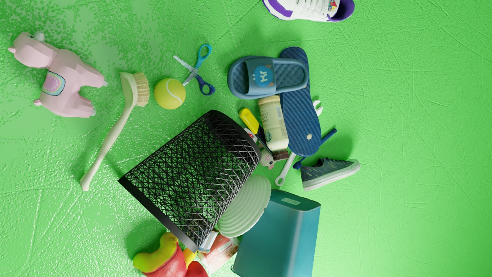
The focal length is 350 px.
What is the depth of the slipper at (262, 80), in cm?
84.0
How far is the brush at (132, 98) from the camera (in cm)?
71.0
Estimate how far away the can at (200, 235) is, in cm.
87.6
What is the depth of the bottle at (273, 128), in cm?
88.3
